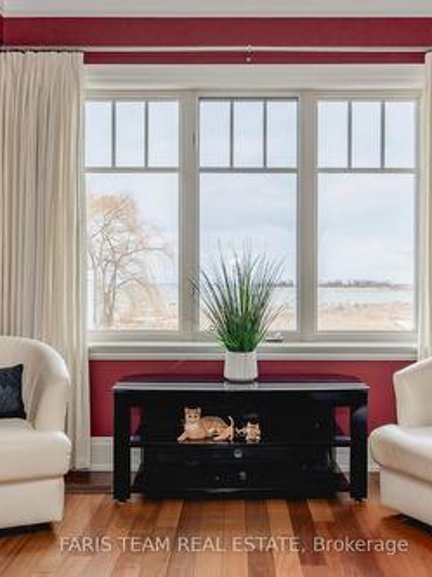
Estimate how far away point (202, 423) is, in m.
3.504
